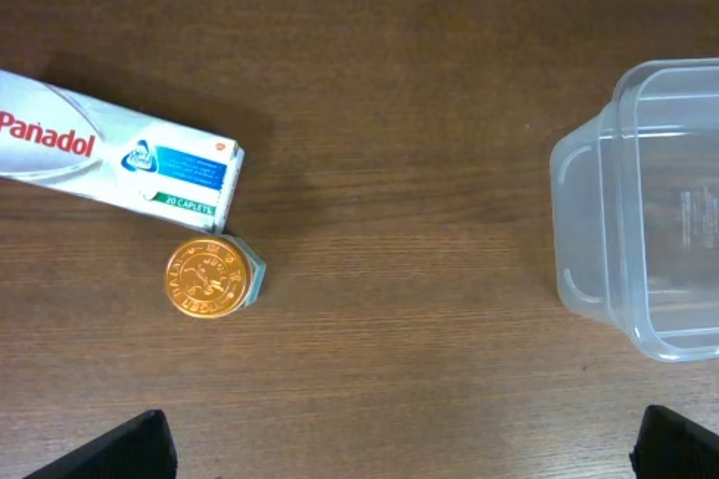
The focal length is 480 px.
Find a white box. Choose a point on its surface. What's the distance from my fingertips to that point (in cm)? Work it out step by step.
Where the fingertips would meet: at (405, 434), depth ≈ 9.5 cm
White box: at (62, 140), depth ≈ 23.9 cm
Forward = object depth - fingertip depth = 23.9 - 9.5 = 14.4 cm
Right of the fingertips ≈ -17.5 cm
Down from the fingertips ≈ -9.7 cm
Total distance = sqrt(forward^2 + right^2 + down^2) = sqrt(14.4^2 + (-17.5)^2 + (-9.7)^2) = 24.7 cm
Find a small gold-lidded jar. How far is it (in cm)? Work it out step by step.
Pixel: (212, 268)
Edges: (215, 236), (215, 317)
Size in the image = 317 - 236 = 81 px
True size ≈ 3.9 cm
Distance from the camera = focal length * true size / size in the image = 480 * 3.9 / 81 = 23.1 cm
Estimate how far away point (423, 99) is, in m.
0.29
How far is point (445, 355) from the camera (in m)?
0.30
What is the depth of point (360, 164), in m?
0.29
